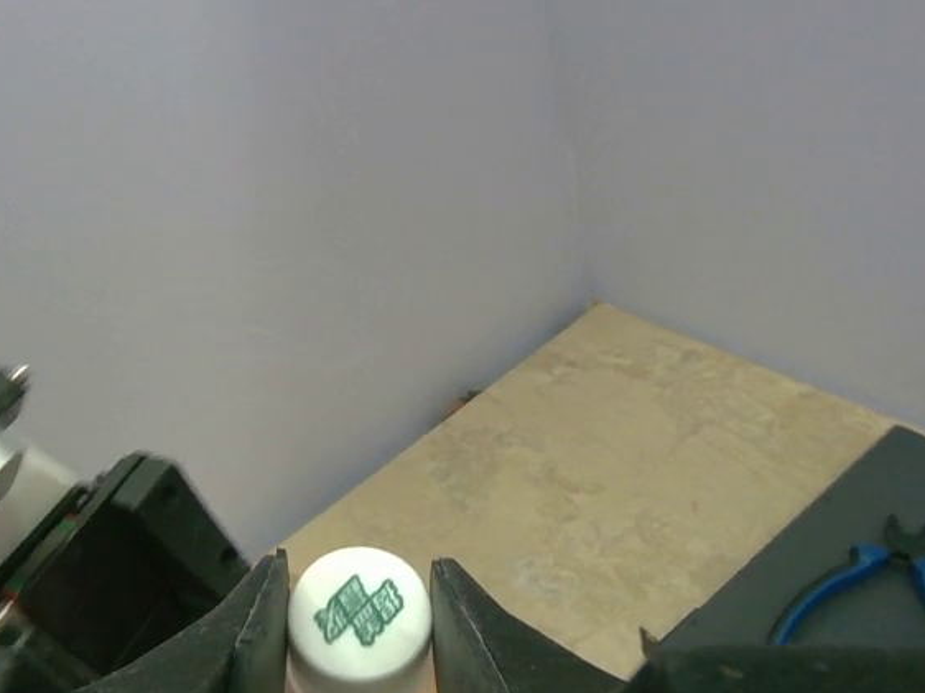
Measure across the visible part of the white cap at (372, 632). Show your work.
Real size ≈ 1.9 cm
Edges: (288, 632), (430, 632)
Size in the image = 430 - 288 = 142 px
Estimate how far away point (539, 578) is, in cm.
64.1
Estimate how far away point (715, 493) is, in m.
0.65
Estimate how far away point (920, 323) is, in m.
0.58
